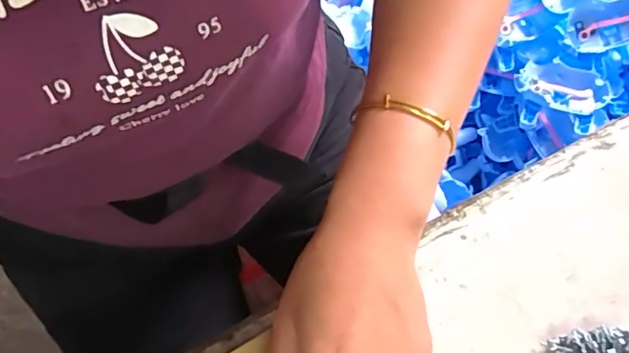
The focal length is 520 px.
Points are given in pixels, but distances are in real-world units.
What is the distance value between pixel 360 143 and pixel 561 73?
1.929 ft

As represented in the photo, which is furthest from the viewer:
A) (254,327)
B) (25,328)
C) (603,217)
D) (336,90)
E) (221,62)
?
(25,328)

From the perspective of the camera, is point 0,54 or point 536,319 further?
point 536,319

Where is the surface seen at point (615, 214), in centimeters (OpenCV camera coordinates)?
(22.3, 2.8, 36.4)

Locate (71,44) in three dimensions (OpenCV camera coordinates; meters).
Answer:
(-0.084, -0.045, 0.199)

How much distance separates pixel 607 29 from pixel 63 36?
2.519 ft

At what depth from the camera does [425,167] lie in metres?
0.270

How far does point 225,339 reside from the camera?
0.327m

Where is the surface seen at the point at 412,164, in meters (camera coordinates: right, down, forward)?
(0.051, -0.006, 0.265)

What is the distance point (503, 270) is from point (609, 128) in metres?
0.141

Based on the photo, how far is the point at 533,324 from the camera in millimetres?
337

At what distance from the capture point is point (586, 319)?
0.339 m

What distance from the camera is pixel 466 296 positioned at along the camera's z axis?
0.341 metres

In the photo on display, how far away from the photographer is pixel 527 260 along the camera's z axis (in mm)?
351

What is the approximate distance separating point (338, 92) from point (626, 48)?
1.759 ft

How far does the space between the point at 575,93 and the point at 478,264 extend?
491 millimetres

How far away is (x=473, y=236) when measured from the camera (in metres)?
0.355

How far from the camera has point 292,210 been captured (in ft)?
1.607

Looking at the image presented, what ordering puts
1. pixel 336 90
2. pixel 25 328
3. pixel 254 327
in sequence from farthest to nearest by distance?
pixel 25 328, pixel 336 90, pixel 254 327

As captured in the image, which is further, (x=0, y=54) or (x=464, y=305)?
(x=464, y=305)

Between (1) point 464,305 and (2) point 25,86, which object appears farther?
(1) point 464,305

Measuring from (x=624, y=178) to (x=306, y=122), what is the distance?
0.248 meters

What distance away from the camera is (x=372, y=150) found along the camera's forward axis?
0.866ft
